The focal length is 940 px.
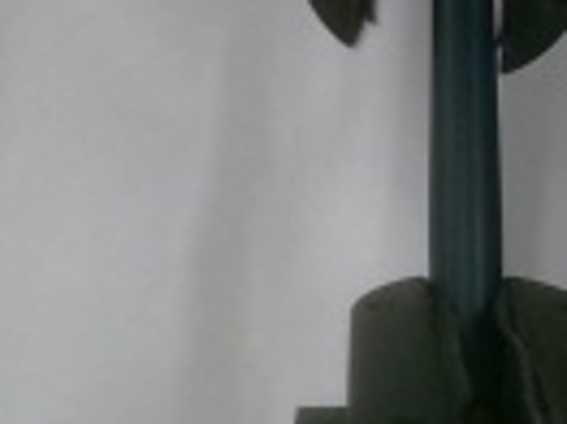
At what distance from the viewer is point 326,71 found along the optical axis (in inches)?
6.72

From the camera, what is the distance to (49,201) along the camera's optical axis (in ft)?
0.543

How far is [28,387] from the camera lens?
0.512 feet

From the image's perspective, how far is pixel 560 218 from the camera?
0.526 ft

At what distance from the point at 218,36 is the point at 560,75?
0.202 ft

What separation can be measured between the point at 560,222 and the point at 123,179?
0.249 ft

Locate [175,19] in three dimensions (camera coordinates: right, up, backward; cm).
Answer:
(-1.9, 3.4, -17.5)

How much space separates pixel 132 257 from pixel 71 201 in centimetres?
1.5

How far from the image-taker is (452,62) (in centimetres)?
9.3

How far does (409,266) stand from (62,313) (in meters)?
0.058

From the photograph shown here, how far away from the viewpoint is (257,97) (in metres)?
0.170

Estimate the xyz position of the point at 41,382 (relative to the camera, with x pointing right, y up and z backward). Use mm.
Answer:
(-39, -28, -156)

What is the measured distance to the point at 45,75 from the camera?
17.3 centimetres

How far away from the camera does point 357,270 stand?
159mm

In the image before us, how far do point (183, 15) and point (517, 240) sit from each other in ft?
0.236

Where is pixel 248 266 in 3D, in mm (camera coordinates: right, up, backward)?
(-6, -9, -161)

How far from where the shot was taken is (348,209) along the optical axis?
16.3 cm

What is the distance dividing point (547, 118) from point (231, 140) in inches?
2.20
